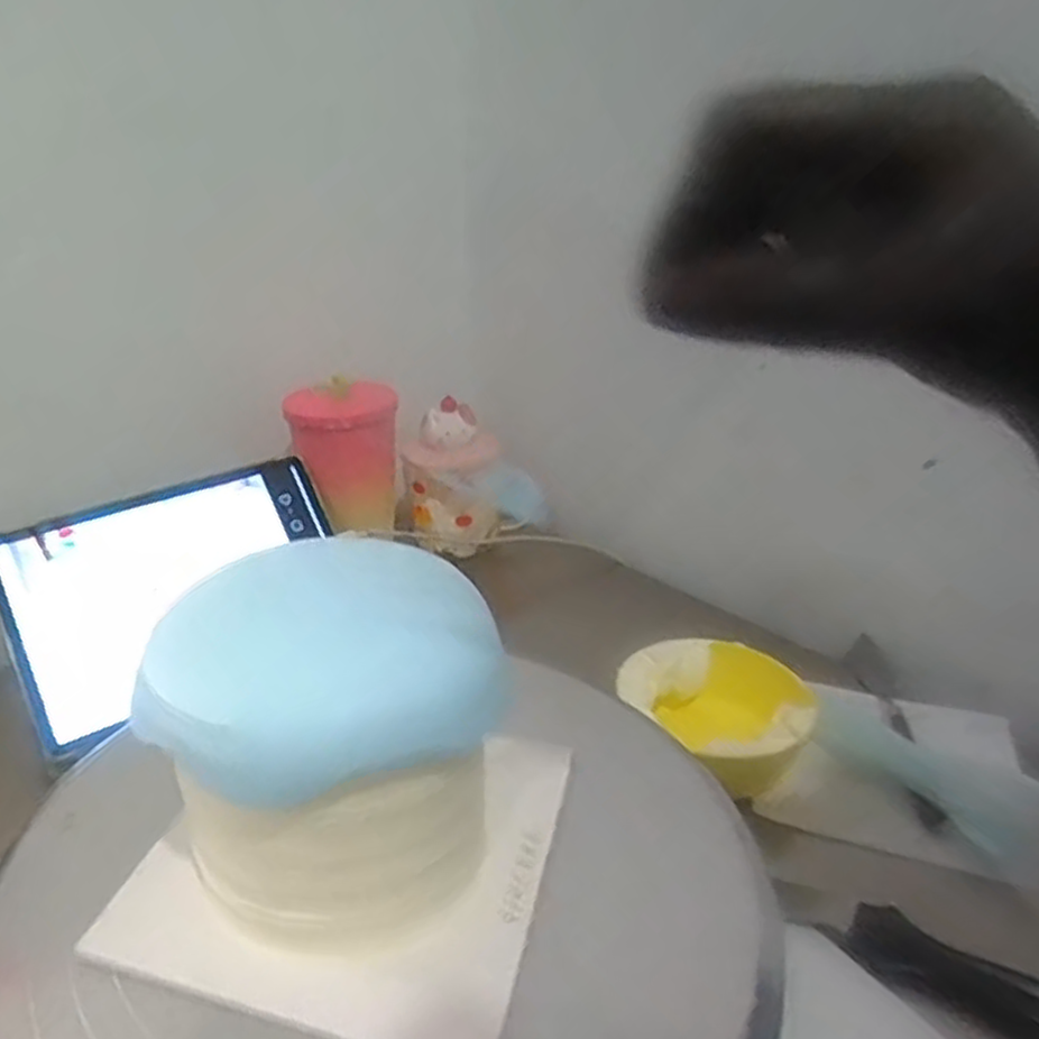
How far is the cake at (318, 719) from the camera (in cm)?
28.3
